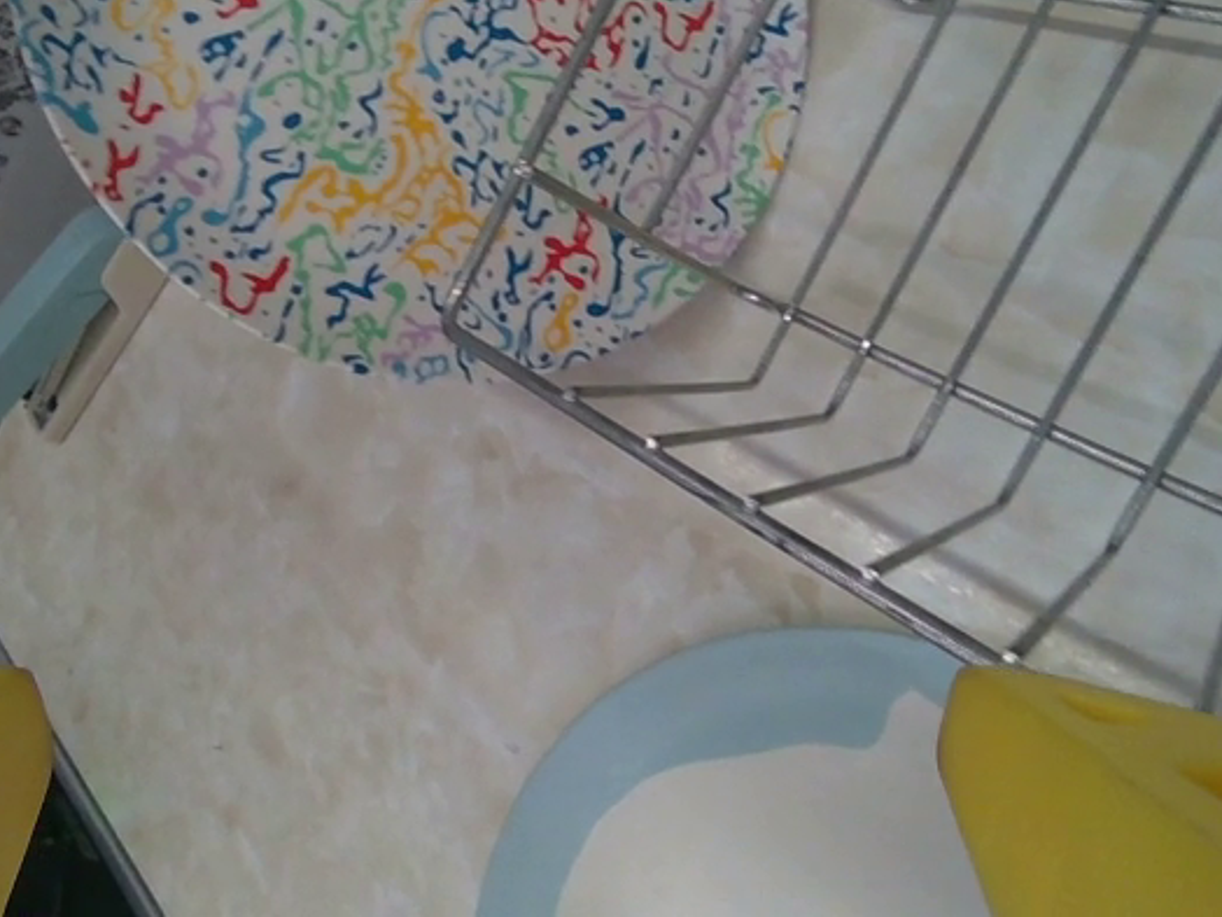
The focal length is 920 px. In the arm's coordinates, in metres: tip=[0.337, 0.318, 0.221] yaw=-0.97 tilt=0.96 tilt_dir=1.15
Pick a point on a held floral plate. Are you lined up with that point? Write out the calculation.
Held floral plate: at (350, 54)
Spot straight below the gripper: (936, 684)
Error right in the image ≈ -0.113 m
Error up in the image ≈ 0.180 m
Image right, in the arm's axes = (cos(yaw), sin(yaw)) = (cos(-0.97), sin(-0.97)) = (0.565, -0.825)
Image up, in the arm's axes = (-sin(yaw), cos(yaw)) = (0.825, 0.565)
Move = error right * image right + error up * image up = -0.113 * (0.565, -0.825) + 0.180 * (0.825, 0.565) = (0.085, 0.195) m
New position = tip + move = (0.337, 0.318) + (0.085, 0.195) = (0.422, 0.513) m
Length of the move = sqrt(0.085^2 + 0.195^2) = 0.213 m
Lined up (within 0.02 m)? 0.213 >= 0.02, so no
